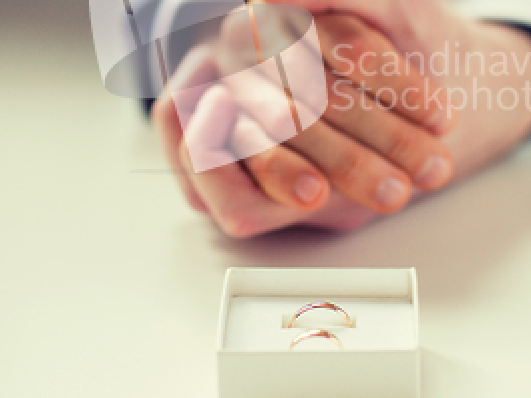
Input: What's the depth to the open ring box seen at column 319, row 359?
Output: roughly 423mm
